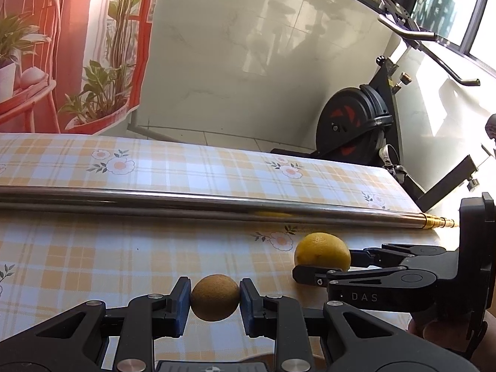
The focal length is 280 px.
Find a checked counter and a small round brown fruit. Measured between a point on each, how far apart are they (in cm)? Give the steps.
Checked counter: pixel (50, 249), depth: about 24.0 cm
Small round brown fruit: pixel (214, 298), depth: about 12.9 cm
Gap across the image: about 16.0 cm
Depth gap = 24.0 - 12.9 = 11.1 cm
Straight-line distance = sqrt(gap across the image^2 + depth gap^2) = sqrt(16.0^2 + 11.1^2) = 19.5 cm
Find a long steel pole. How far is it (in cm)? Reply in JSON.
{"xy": [181, 202], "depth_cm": 29.5}
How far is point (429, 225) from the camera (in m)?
0.421
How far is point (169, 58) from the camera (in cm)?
112.0
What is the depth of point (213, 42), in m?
1.110
